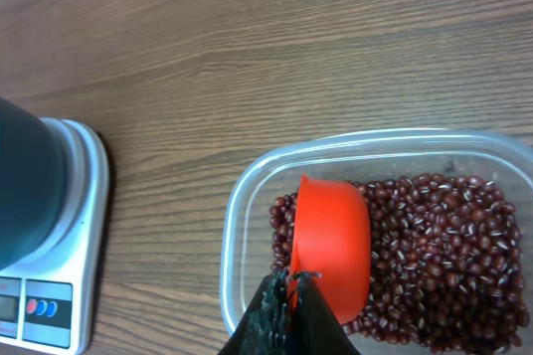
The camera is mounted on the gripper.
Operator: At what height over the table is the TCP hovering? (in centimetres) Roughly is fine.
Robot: The tips are 13 cm up.
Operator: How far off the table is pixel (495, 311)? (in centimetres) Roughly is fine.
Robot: It's 3 cm up.
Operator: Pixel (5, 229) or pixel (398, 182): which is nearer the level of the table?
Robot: Pixel (398, 182) is lower.
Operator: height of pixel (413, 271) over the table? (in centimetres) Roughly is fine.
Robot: Its height is 2 cm.
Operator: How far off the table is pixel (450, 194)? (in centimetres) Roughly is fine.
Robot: It's 3 cm up.
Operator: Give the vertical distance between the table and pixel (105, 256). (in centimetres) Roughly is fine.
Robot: It's 0 cm up.
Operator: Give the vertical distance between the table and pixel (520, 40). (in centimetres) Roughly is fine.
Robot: It's 0 cm up.
